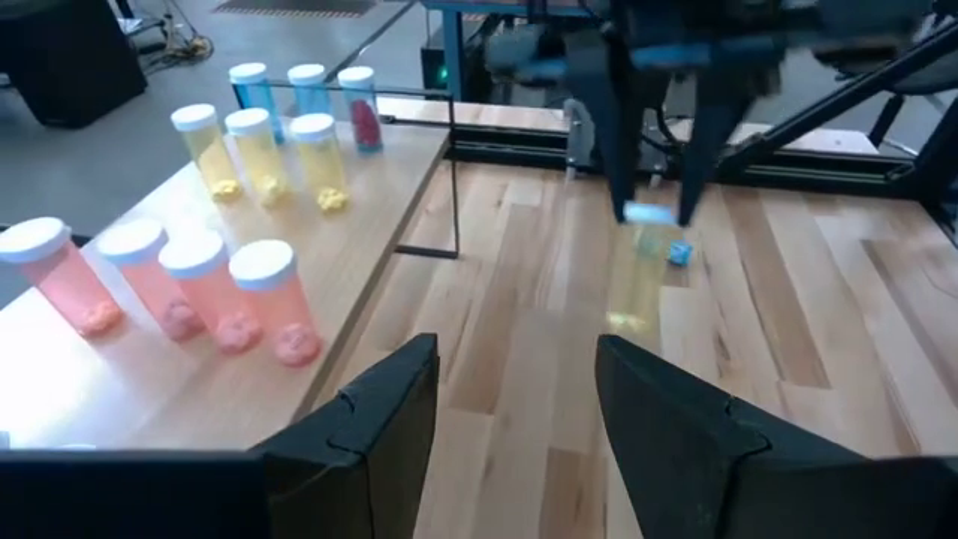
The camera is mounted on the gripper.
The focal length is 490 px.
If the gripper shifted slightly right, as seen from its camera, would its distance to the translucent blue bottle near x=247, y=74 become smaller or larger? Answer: larger
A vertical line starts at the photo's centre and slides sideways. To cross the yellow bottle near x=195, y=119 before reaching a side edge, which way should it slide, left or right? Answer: left
